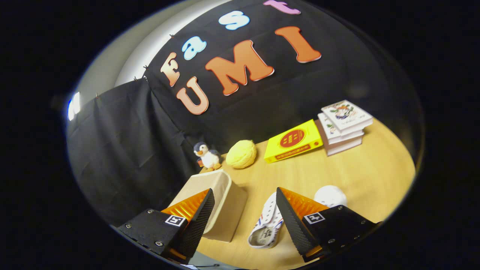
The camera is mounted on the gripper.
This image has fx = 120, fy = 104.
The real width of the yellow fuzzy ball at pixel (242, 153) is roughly 15.2 centimeters.
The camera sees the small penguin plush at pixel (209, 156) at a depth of 74.2 centimeters.
